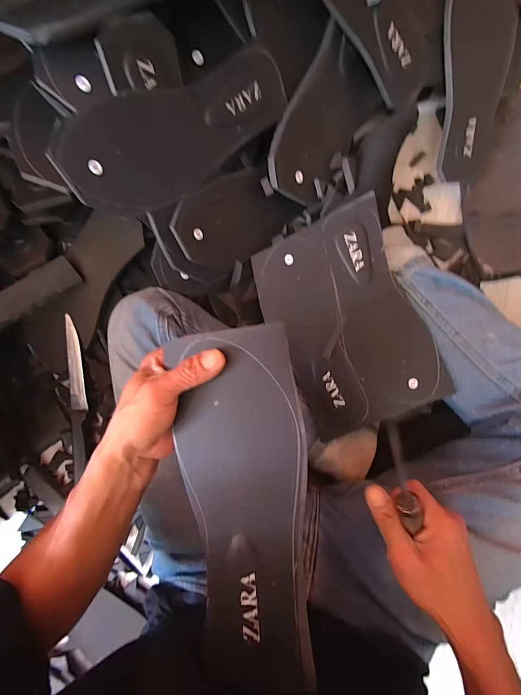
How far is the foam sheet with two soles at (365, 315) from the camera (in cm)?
41.7
